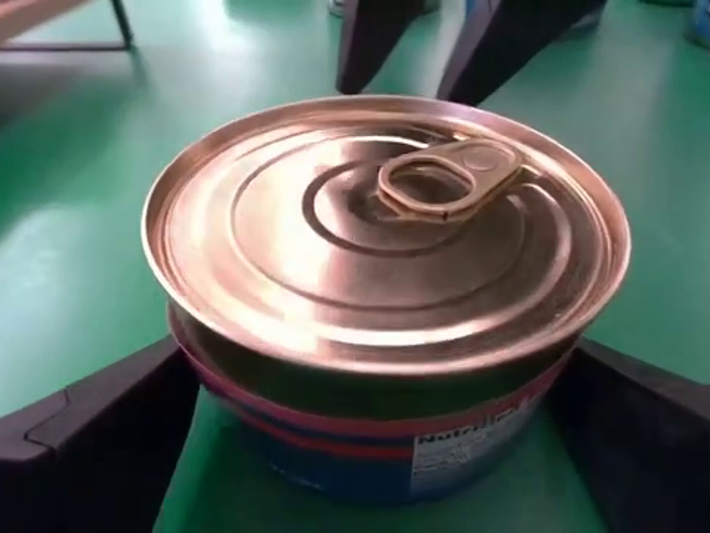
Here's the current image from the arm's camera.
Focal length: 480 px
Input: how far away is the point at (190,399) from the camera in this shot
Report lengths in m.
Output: 0.095 m from the camera.
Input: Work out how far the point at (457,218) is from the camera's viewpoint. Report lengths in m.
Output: I'd estimate 0.088 m.
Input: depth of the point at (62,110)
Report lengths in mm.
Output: Around 233 mm.
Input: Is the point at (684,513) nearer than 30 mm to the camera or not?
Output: No
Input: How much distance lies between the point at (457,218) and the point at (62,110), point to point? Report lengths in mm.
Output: They're about 231 mm apart.
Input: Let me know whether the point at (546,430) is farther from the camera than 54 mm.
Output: Yes
